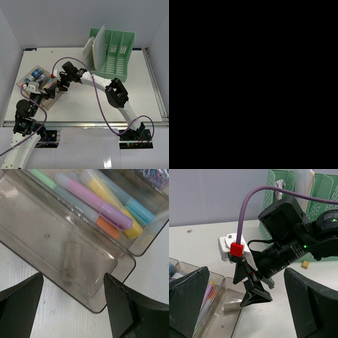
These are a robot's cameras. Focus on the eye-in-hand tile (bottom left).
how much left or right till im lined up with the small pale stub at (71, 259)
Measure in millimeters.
left 5
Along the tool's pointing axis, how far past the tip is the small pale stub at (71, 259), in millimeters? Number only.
58
